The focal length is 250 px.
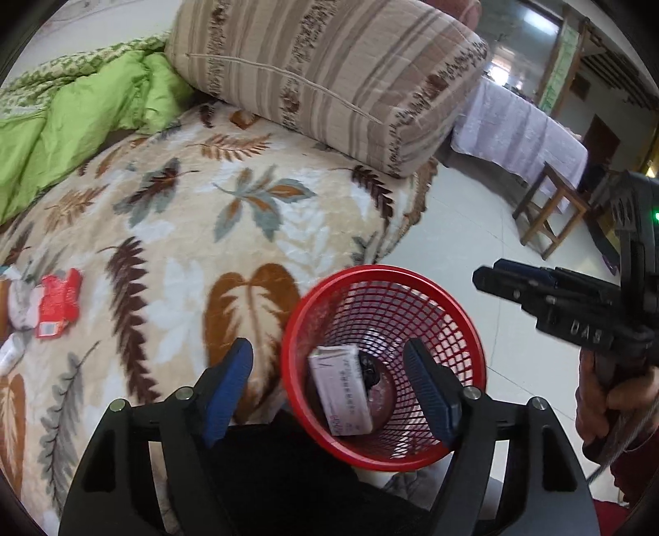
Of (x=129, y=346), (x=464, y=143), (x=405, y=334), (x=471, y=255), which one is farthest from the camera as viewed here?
(x=464, y=143)

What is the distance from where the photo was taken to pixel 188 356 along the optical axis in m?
0.19

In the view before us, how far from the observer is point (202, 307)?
217mm

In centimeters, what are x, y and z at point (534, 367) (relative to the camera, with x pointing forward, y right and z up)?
(71.2, 82.0, -36.8)

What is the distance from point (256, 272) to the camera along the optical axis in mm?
256

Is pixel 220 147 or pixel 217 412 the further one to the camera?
pixel 220 147

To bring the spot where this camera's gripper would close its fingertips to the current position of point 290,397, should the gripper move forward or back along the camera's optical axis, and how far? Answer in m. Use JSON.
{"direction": "forward", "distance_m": 0.049}

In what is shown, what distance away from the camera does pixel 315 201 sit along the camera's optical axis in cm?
34.5

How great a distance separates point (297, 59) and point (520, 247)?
1468 mm

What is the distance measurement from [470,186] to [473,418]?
181.0 cm

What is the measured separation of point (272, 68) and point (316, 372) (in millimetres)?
549

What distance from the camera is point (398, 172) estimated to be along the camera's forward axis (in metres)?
0.41

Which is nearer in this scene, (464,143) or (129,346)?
(129,346)

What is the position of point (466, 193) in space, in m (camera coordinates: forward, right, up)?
(1.386, 0.873, 0.517)

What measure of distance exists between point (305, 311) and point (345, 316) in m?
0.10

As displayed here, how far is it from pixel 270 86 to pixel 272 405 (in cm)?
56.1

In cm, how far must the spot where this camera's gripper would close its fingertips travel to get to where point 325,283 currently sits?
12.3

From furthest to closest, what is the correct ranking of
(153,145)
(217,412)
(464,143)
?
(464,143)
(153,145)
(217,412)

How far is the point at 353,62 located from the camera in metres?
0.30

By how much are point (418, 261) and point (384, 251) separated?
55.1 cm

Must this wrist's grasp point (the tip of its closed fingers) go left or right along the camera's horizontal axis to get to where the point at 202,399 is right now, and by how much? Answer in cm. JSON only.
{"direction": "left", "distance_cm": 4.2}

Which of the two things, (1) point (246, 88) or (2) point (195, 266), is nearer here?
(2) point (195, 266)

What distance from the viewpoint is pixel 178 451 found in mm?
47

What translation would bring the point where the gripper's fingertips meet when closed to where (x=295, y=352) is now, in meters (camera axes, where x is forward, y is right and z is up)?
(0.074, -0.028, -0.030)

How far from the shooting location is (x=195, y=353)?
0.19 m

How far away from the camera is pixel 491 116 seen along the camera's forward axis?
1151mm

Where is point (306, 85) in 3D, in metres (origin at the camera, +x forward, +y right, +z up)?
(0.372, -0.042, 0.351)
